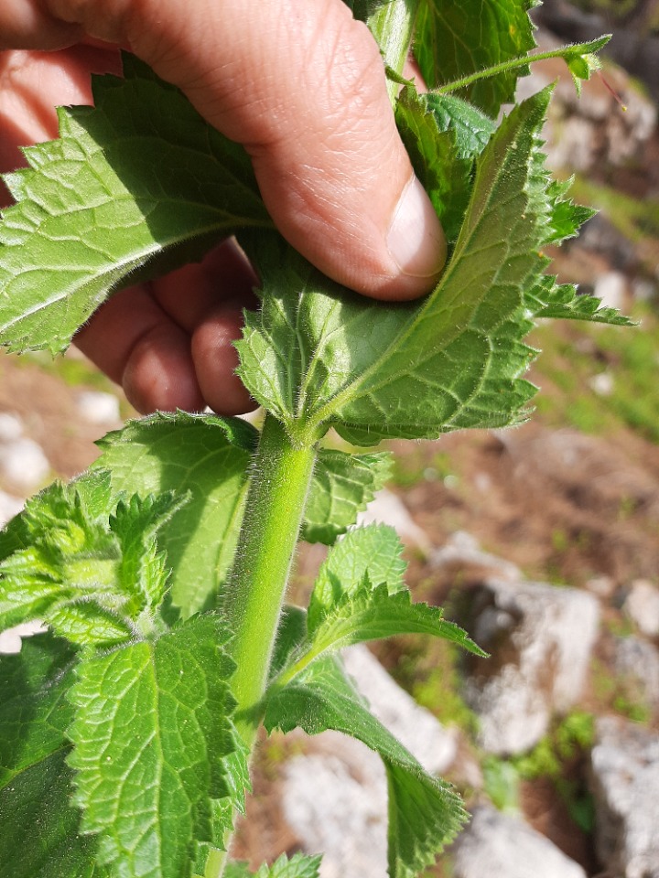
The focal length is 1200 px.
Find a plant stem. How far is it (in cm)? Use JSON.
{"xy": [264, 562], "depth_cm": 17.8}
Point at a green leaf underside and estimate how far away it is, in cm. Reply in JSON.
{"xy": [413, 340], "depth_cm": 17.5}
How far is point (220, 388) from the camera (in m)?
0.223
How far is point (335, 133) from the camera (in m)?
0.185
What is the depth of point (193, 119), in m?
0.186
